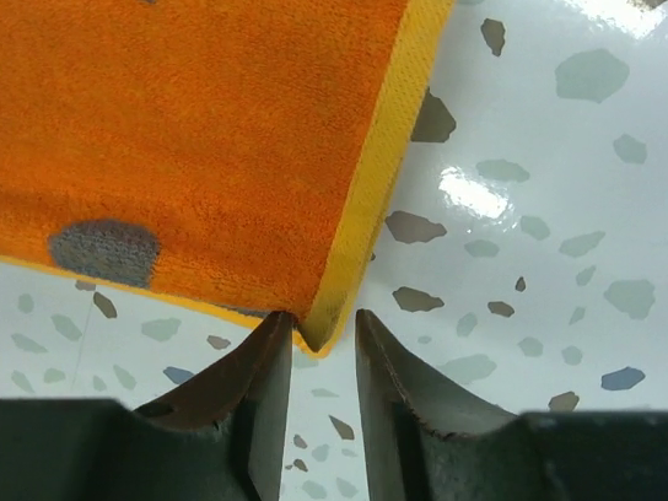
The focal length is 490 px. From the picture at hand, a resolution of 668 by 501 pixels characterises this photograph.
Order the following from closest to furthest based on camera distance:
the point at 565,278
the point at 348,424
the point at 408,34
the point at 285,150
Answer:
the point at 408,34
the point at 285,150
the point at 565,278
the point at 348,424

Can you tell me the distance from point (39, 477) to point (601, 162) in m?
0.16

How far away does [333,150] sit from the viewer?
14.7cm

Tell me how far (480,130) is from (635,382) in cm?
12.4

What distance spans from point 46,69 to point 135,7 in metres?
0.04

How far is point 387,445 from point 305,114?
101mm

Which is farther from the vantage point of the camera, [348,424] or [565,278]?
[348,424]

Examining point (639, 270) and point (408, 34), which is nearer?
point (408, 34)

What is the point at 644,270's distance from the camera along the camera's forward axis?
0.548ft

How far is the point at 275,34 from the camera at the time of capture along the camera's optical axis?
0.14m

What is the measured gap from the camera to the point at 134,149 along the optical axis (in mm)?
155

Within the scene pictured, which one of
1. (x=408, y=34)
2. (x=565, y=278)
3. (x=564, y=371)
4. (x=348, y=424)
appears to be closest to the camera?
(x=408, y=34)

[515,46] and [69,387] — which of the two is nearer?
[515,46]

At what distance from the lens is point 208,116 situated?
149mm

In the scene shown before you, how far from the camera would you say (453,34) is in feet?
0.46

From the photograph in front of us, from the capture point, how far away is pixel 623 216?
0.520 ft

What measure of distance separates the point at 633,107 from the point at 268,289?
12.2 cm

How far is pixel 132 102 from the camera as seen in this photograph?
150mm

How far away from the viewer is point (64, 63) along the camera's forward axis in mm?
148

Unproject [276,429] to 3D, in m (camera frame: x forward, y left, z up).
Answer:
(0.106, 0.013, -0.040)

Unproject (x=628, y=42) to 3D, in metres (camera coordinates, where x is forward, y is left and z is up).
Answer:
(0.134, -0.081, 0.057)

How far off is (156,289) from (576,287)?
0.15 meters

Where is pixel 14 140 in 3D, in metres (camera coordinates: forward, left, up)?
(0.158, 0.106, 0.037)
